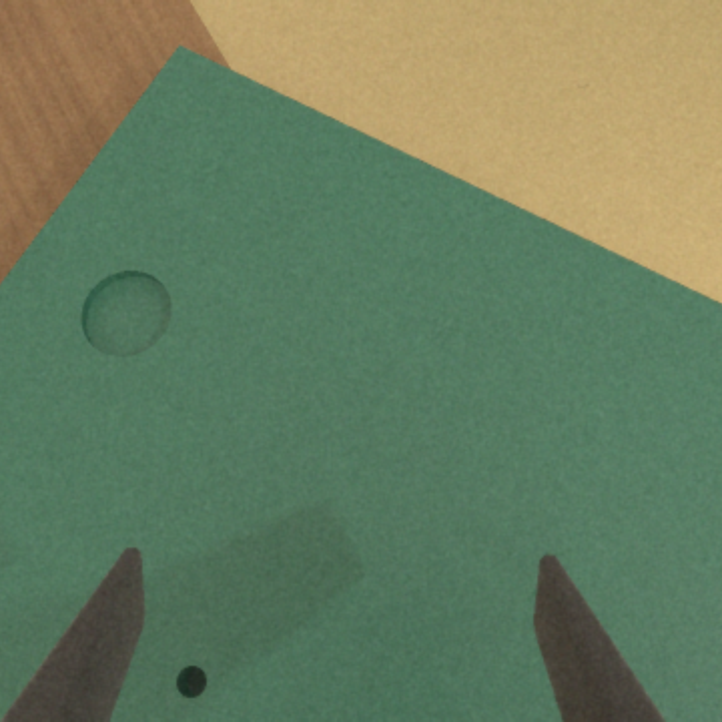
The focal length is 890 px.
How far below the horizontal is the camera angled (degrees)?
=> 71°
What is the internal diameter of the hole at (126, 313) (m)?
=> 0.02m
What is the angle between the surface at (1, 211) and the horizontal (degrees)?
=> 0°
